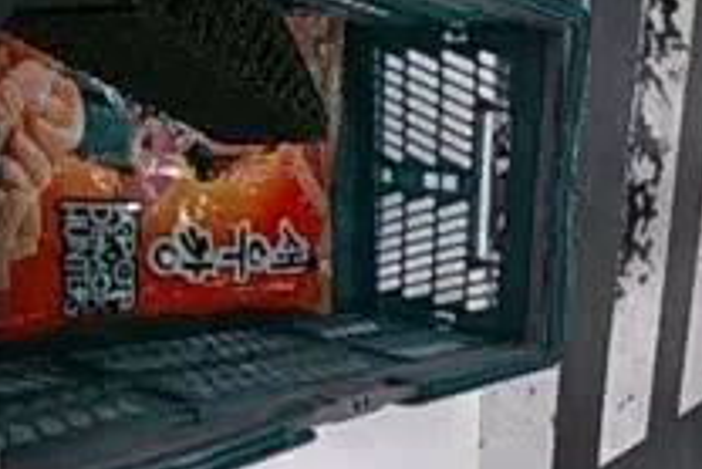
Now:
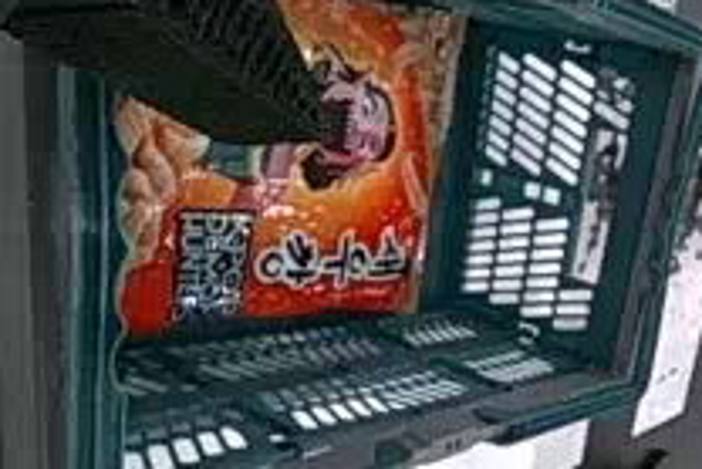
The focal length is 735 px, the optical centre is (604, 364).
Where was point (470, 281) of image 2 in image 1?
[383, 280]
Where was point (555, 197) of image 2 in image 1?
[452, 183]
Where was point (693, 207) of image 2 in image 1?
[629, 231]
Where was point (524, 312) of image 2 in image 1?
[438, 300]
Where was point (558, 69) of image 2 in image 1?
[439, 60]
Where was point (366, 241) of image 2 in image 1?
[263, 232]
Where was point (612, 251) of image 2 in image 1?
[511, 224]
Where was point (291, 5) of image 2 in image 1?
hidden
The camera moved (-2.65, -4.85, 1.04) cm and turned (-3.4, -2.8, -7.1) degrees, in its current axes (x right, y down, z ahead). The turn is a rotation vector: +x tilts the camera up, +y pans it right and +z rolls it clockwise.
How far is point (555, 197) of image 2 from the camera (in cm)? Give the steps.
In image 1: (452, 183)
Lens distortion: small
Corrected for the turn = (452, 183) rotated by (3.4, 2.8, 7.1) degrees = (513, 122)
Shift in y = 122 − 197 = -75 px
Pixels from centre = 122 − 364 = -242 px
Depth = (focal length × move down − pixels from centre × move ahead) / shift = (735 × (-4.85) − (-242) × 1.04) / (-75) = (-3564.75 − (-251.68)) / (-75) = -3313.07 / (-75) = 44.2 cm
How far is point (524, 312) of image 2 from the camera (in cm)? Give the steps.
In image 1: (438, 300)
Lens distortion: small
Corrected for the turn = (438, 300) rotated by (3.4, 2.8, 7.1) degrees = (486, 239)
Shift in y = 239 − 312 = -73 px
Pixels from centre = 239 − 364 = -125 px
Depth = (focal length × move down − pixels from centre × move ahead) / shift = (735 × (-4.85) − (-125) × 1.04) / (-73) = (-3564.75 − (-130)) / (-73) = -3434.75 / (-73) = 47.1 cm
